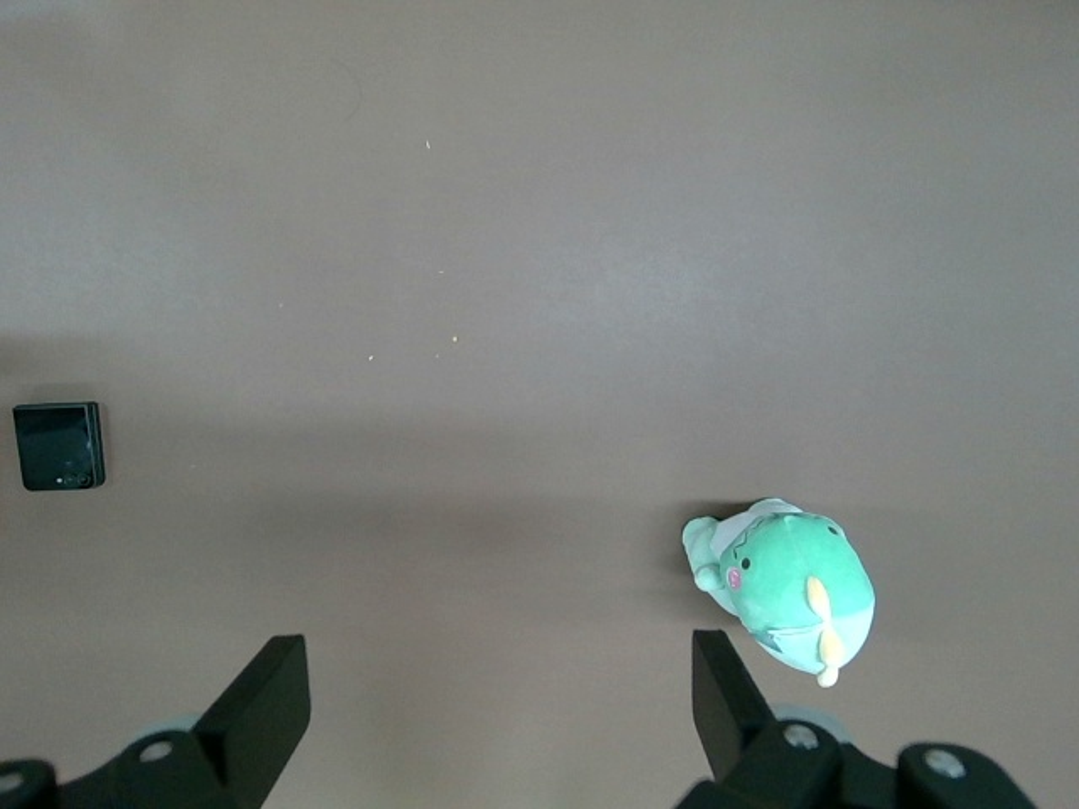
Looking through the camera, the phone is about 61.7 cm away.
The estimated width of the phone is 7.7 cm.
